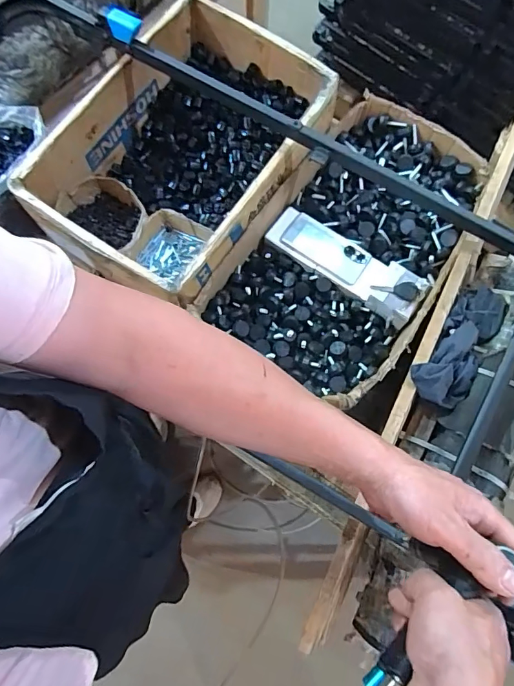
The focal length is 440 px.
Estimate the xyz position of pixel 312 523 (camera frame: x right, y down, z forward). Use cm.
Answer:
(17.5, 57.0, 137.1)

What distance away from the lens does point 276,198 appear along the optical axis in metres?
0.815

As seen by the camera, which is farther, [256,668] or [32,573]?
[256,668]

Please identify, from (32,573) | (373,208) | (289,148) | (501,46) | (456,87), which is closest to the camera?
(32,573)

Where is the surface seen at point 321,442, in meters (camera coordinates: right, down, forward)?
(0.058, 0.089, 0.390)

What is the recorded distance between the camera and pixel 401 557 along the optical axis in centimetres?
59.4

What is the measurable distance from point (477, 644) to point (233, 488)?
1163mm

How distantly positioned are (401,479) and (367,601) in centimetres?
33.7

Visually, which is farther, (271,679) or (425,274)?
(271,679)

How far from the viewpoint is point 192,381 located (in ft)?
1.214

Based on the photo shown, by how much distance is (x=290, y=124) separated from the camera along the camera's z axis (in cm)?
74.0

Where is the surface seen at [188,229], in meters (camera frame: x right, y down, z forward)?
(-0.131, -0.216, 0.859)

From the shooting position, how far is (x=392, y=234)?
0.859 meters

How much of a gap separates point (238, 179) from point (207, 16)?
0.321 meters

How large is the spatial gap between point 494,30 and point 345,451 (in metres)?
1.403

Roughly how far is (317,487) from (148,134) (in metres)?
0.794

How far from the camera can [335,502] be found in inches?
22.01

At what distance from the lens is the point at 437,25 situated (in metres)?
1.378

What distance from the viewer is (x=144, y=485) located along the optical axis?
53.0 centimetres

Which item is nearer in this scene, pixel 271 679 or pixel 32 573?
pixel 32 573

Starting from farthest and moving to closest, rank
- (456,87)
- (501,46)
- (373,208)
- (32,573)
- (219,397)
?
1. (456,87)
2. (501,46)
3. (373,208)
4. (219,397)
5. (32,573)

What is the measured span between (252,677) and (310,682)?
0.585 feet

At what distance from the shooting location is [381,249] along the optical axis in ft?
2.763
